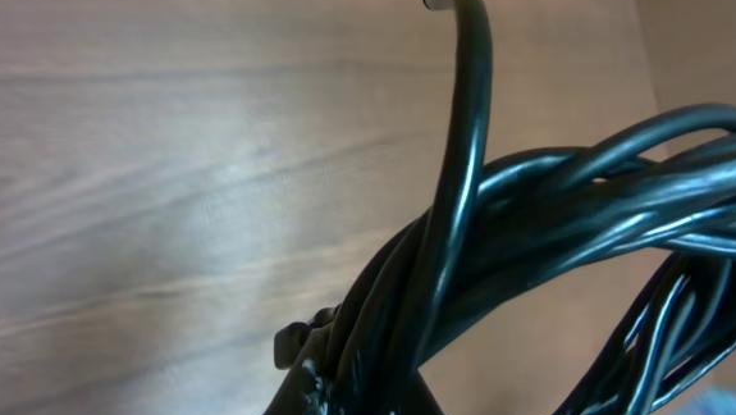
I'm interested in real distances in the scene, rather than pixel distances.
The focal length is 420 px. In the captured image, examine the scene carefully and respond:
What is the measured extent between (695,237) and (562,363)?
0.634 meters

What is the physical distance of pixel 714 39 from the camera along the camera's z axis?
0.719 metres

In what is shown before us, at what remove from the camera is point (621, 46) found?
0.776 m

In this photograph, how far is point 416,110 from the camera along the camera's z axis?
55.9 centimetres

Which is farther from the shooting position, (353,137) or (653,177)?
(353,137)

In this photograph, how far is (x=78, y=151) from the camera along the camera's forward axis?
0.388m

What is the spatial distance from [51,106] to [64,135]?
0.092ft

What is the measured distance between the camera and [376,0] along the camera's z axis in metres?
0.551

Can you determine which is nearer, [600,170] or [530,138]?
[600,170]

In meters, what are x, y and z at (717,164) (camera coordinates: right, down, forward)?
(0.064, -0.008, 0.076)

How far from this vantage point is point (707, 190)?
0.247ft

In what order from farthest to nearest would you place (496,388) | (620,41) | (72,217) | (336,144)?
(620,41)
(496,388)
(336,144)
(72,217)

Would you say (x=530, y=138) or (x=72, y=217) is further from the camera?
(x=530, y=138)

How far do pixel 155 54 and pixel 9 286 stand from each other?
10.03 inches

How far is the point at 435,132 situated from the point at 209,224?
316mm

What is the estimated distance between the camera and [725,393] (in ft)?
2.625

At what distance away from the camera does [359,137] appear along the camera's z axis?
1.697 feet

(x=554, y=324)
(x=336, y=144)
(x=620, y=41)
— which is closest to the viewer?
(x=336, y=144)

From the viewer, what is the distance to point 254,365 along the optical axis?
435mm

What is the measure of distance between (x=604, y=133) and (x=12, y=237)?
82.8 cm

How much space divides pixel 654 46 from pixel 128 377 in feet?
3.278

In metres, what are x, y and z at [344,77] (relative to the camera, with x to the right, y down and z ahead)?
(-0.029, -0.161, 0.519)

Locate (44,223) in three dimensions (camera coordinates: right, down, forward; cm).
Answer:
(-29.3, 1.5, 37.0)
